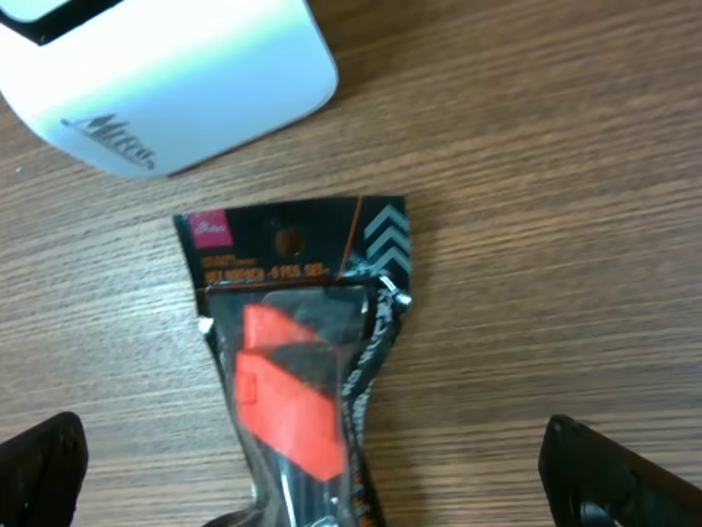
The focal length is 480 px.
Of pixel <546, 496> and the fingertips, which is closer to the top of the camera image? the fingertips
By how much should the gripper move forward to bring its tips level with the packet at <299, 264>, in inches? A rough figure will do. 3
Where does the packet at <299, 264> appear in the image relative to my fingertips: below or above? above
